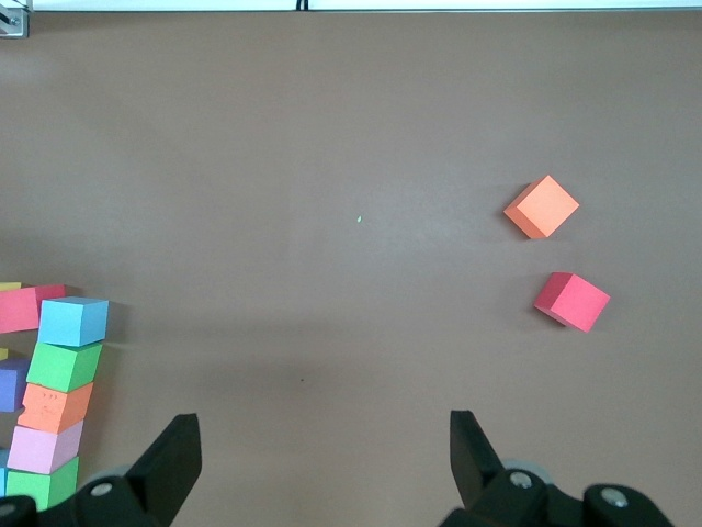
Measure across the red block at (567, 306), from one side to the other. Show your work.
Real size ~ 6.6 cm
Edges: (558, 321), (584, 280)
Size in the image = sqrt((584 - 558)**2 + (321 - 280)**2) = 49 px
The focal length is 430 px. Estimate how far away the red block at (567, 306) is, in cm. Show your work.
Distance = focal length * real size / size in the image = 430 * 6.6 / 49 = 57.9 cm
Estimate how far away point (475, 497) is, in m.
0.12
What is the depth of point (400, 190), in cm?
63.9
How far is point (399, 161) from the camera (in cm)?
63.8
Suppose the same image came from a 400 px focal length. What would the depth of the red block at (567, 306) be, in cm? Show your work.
Distance = focal length * real size / size in the image = 400 * 6.6 / 49 = 53.9 cm
